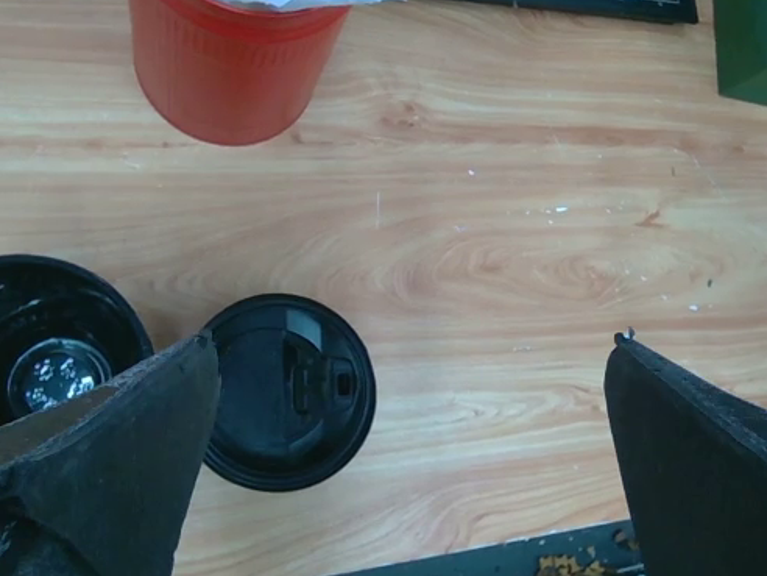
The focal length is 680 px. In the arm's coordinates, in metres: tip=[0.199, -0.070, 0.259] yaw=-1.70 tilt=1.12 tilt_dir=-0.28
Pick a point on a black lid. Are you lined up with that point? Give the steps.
Black lid: pixel (296, 372)
Where the gripper would land if lowered vertically: (292, 380)
Gap right in the image: about 0.001 m
Gap up in the image: about 0.004 m
Image right, in the arm's axes = (cos(yaw), sin(yaw)) = (cos(-1.70), sin(-1.70)) = (-0.129, -0.992)
Image up, in the arm's axes = (-sin(yaw), cos(yaw)) = (0.992, -0.129)
Move = gap right * image right + gap up * image up = 0.001 * (-0.129, -0.992) + 0.004 * (0.992, -0.129) = (0.004, -0.002) m
New position = tip + move = (0.199, -0.070) + (0.004, -0.002) = (0.203, -0.072) m
Length of the move = sqrt(0.004^2 + (-0.002)^2) = 0.004 m
Lined up (within 0.02 m)? 0.004 < 0.02, so yes
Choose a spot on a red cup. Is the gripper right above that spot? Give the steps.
Red cup: pixel (228, 61)
Where the gripper would land if lowered vertically: (292, 380)
Gap right in the image: about -0.041 m
Gap up in the image: about 0.136 m
Image right, in the arm's axes = (cos(yaw), sin(yaw)) = (cos(-1.70), sin(-1.70)) = (-0.129, -0.992)
Image up, in the arm's axes = (-sin(yaw), cos(yaw)) = (0.992, -0.129)
Move = gap right * image right + gap up * image up = -0.041 * (-0.129, -0.992) + 0.136 * (0.992, -0.129) = (0.140, 0.023) m
New position = tip + move = (0.199, -0.070) + (0.140, 0.023) = (0.339, -0.047) m
Length of the move = sqrt(0.140^2 + 0.023^2) = 0.142 m
Lined up (within 0.02 m)? 0.142 >= 0.02, so no
